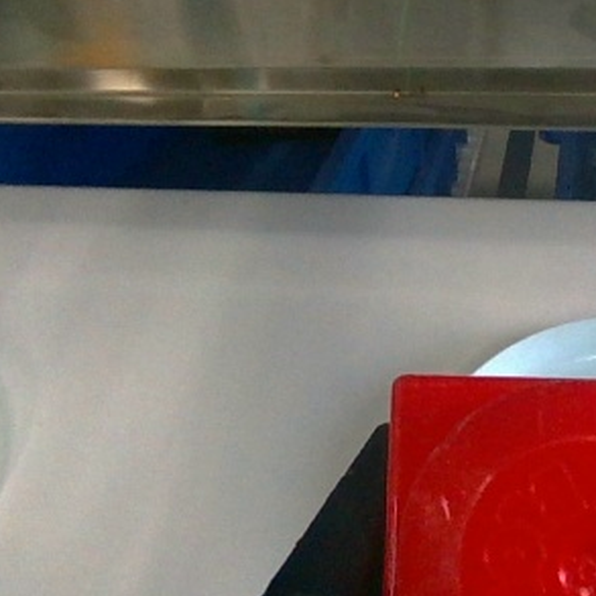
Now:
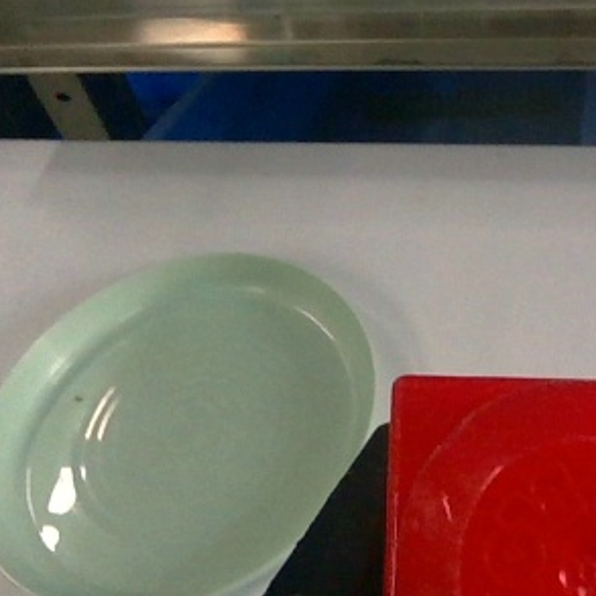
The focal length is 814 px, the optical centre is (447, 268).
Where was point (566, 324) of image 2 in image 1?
[181, 375]
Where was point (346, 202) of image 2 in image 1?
[25, 244]
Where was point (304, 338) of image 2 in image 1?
out of view
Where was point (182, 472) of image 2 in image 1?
out of view
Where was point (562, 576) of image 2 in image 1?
on the gripper
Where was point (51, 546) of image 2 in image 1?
out of view
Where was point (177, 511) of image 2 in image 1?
out of view
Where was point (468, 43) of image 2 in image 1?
[101, 95]
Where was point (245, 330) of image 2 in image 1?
out of view
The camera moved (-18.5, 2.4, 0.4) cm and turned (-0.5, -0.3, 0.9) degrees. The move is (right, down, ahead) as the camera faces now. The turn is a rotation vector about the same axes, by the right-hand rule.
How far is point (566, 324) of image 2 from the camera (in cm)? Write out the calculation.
Same point in image 1: (181, 375)
Lens distortion: small
With the camera's turn undone = (181, 375) rotated by (0.5, 0.3, -0.9) degrees = (188, 372)
Disparity in x = 188 - 566 = -378 px
Pixels from centre = 188 - 447 = -259 px
Depth = (focal length * move right - pixels from centre * move ahead) / disparity = (814 * (-18.5) - (-259) * 0.4) / (-378) = (-15059 - (-103.6)) / (-378) = -14955.4 / (-378) = 39.6 cm
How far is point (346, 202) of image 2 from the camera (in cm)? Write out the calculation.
Same point in image 1: (25, 244)
Lens distortion: small
With the camera's turn undone = (25, 244) rotated by (0.5, 0.3, -0.9) degrees = (30, 244)
Disparity in x = 30 - 346 = -316 px
Pixels from centre = 30 - 447 = -417 px
Depth = (focal length * move right - pixels from centre * move ahead) / disparity = (814 * (-18.5) - (-417) * 0.4) / (-316) = (-15059 - (-166.8)) / (-316) = -14892.2 / (-316) = 47.1 cm
